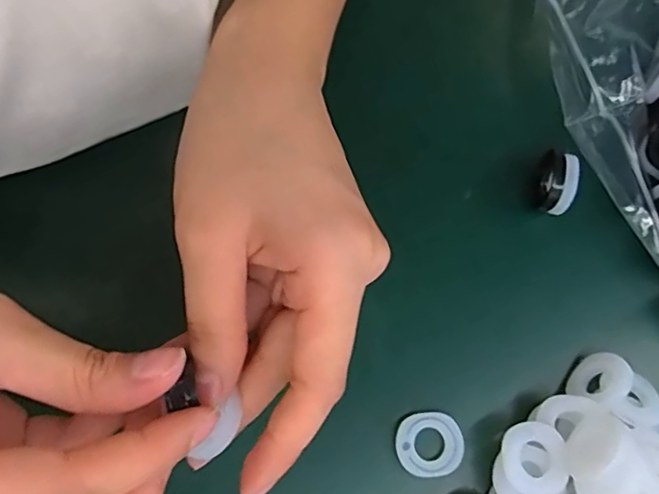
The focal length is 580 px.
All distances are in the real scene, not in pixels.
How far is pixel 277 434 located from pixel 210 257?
0.055 meters

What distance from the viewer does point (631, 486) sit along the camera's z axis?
7.87 inches

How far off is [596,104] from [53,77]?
0.747 feet

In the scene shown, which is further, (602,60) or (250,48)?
(602,60)

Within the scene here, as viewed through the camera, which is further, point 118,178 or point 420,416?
point 118,178

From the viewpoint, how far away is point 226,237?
0.560 ft

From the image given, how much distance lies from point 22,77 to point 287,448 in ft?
0.469

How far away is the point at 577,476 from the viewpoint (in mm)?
213

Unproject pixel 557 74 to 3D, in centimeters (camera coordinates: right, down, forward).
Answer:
(11.1, -8.4, 27.9)

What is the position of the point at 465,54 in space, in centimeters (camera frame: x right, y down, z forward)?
(7.4, -10.5, 31.3)

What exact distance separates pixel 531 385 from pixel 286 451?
13.7cm

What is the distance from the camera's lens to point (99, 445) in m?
0.145

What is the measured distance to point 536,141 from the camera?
275mm

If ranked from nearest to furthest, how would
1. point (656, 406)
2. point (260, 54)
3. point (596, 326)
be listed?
point (260, 54)
point (656, 406)
point (596, 326)

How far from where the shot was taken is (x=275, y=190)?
162 millimetres

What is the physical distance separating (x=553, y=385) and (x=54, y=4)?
0.787 ft

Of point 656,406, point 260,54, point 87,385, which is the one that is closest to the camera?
point 87,385

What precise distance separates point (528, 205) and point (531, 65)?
0.242 ft

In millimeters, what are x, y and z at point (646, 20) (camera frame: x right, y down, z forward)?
(153, -109, 277)

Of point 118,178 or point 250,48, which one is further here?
point 118,178

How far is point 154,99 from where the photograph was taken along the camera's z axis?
0.798 feet

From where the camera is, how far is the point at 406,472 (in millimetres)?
236

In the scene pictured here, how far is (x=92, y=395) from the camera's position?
0.518 ft
